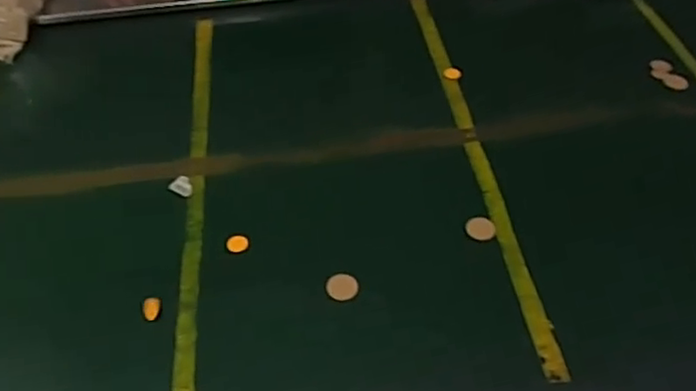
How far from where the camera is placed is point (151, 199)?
0.778 m

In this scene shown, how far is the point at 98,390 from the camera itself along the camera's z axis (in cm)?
66.2

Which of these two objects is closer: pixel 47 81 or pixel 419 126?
pixel 419 126

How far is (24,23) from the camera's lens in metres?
1.003

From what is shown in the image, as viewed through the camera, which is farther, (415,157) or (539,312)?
(415,157)

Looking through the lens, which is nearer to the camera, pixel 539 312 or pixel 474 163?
pixel 539 312

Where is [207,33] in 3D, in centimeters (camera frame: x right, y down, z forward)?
(-22.5, -25.9, 102.0)

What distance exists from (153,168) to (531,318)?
49.3cm

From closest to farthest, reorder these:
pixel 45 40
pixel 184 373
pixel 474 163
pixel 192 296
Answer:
pixel 184 373 → pixel 192 296 → pixel 474 163 → pixel 45 40

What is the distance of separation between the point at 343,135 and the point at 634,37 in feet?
1.544

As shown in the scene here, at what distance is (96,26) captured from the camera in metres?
1.081

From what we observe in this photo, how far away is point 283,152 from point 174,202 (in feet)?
0.523

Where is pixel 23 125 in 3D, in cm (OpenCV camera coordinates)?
(-56.1, -12.1, 109.9)

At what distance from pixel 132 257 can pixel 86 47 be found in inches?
20.40

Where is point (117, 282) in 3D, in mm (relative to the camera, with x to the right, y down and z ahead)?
(-260, 98, 718)

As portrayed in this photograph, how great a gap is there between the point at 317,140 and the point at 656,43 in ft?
1.698

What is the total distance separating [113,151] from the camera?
1115 millimetres

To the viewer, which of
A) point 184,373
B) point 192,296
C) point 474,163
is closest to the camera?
point 184,373

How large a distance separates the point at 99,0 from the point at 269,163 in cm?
52.3

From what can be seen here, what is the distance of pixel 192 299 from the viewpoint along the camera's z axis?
0.680 metres

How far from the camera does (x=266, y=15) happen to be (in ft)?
3.528

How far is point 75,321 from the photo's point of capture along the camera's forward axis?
2.302 feet

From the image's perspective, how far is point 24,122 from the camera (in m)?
1.100
